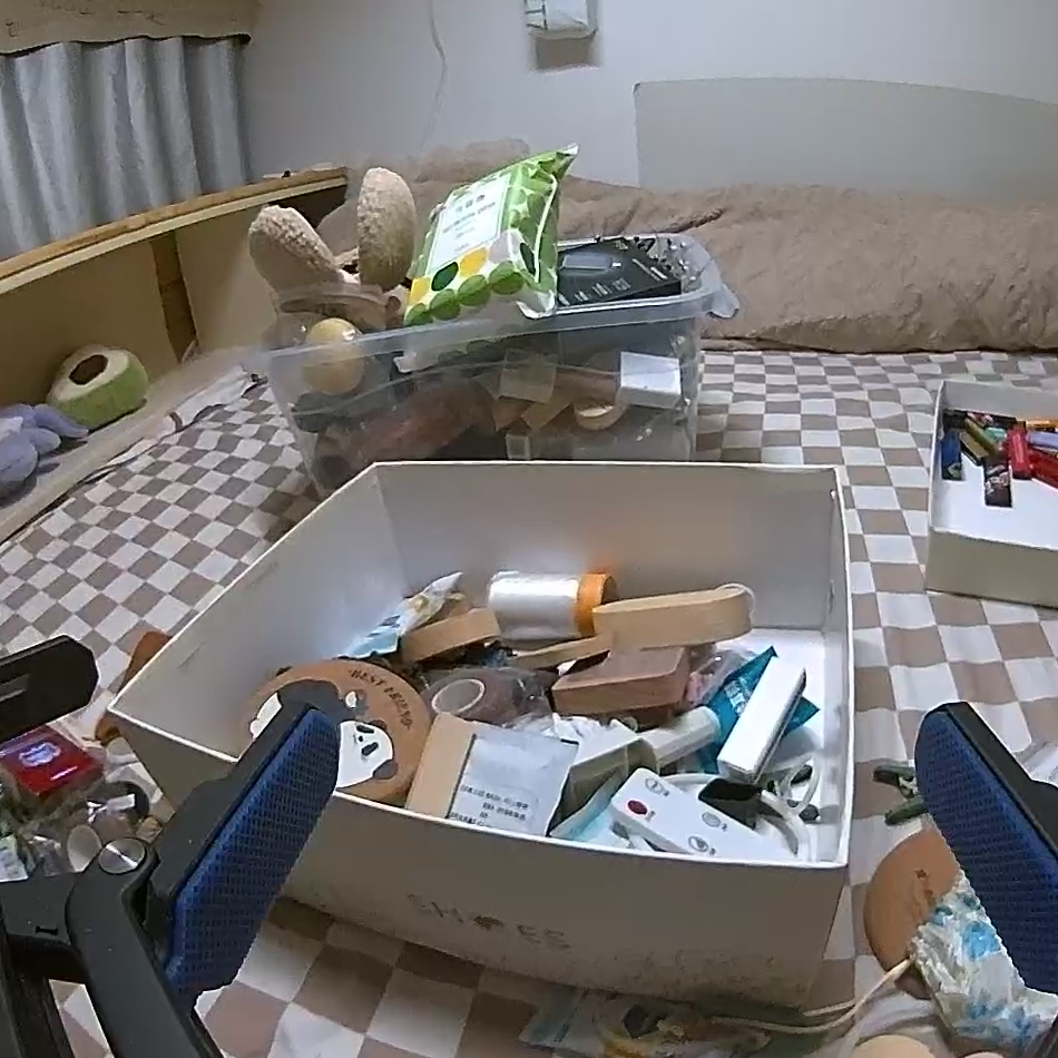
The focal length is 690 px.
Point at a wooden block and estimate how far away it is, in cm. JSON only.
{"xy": [669, 620], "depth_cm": 37.0}
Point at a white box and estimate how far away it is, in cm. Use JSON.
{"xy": [608, 917], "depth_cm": 19.1}
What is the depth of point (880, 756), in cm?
33.1
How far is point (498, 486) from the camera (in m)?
0.432
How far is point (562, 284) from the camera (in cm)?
49.0
